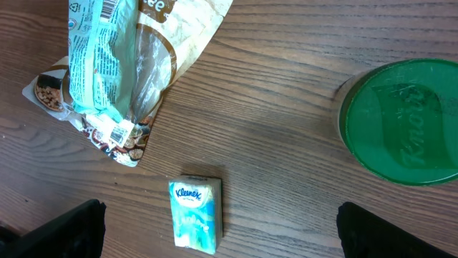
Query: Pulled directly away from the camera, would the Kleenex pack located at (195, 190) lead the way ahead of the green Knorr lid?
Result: yes
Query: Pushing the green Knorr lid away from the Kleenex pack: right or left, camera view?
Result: right
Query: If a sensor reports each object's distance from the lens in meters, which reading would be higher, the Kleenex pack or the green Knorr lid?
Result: the Kleenex pack
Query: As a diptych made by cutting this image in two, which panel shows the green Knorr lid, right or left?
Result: right
